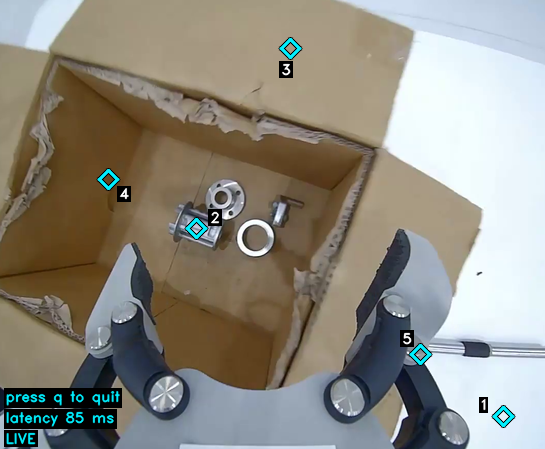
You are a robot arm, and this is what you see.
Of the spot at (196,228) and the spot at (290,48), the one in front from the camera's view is the spot at (290,48).
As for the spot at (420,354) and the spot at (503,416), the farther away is the spot at (503,416).
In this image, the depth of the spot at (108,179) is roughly 31.8 centimeters.
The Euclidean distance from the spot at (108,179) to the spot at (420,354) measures 37.3 centimeters.
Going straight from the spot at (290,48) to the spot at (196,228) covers 21.6 centimeters.
